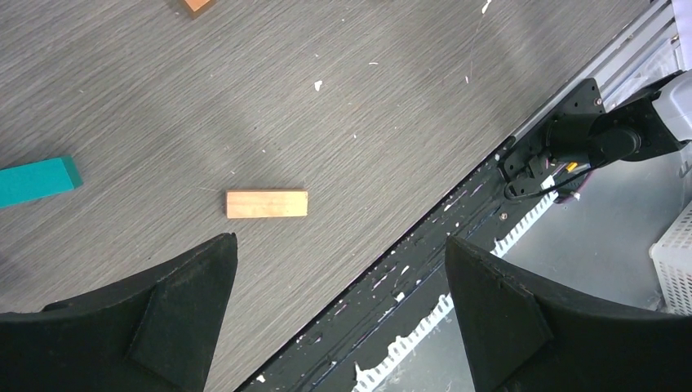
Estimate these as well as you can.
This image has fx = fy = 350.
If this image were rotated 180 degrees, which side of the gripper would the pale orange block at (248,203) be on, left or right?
Right.
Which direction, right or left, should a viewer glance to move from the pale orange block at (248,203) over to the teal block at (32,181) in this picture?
Left.
